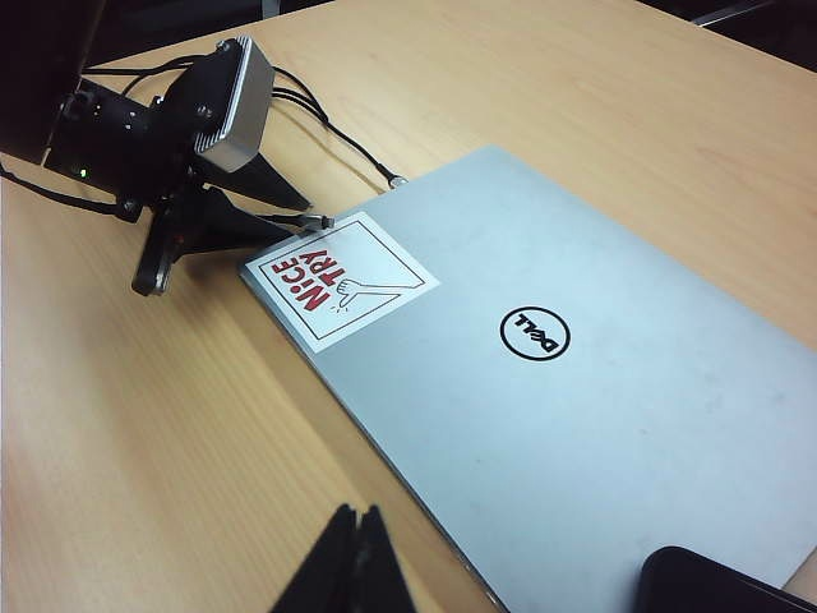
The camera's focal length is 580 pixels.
**Camera-to-silver laptop at <585, 409> range?
A) 30.1 cm
B) 60.0 cm**
A) 30.1 cm

**What side-to-side motion aligns the claw with the silver laptop at <585, 409>?
A) 9.3 cm to the right
B) 9.3 cm to the left**
A) 9.3 cm to the right

**Does the red-and-white sticker at <341, 277> appear on the left or right relative to the tool tip?
A) right
B) left**
B) left

**Along the approach direction, how far is the red-and-white sticker at <341, 277> past the fingertips?
A) 8.1 cm
B) 14.4 cm
C) 45.6 cm
D) 25.7 cm**
D) 25.7 cm

